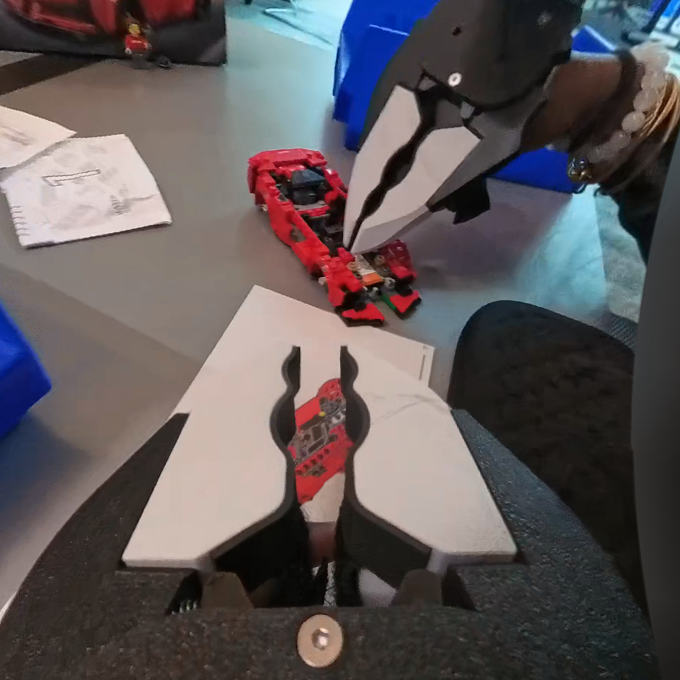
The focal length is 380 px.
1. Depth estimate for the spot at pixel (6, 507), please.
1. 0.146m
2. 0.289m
1. 0.146m
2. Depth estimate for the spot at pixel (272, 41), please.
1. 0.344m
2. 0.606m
2. 0.606m
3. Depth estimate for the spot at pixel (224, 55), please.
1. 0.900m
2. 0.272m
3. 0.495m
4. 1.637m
3. 0.495m
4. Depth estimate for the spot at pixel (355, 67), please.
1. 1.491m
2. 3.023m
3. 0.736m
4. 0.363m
4. 0.363m
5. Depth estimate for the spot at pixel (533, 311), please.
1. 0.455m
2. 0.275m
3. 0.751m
2. 0.275m
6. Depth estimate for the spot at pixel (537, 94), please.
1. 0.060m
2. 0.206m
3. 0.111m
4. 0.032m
2. 0.206m
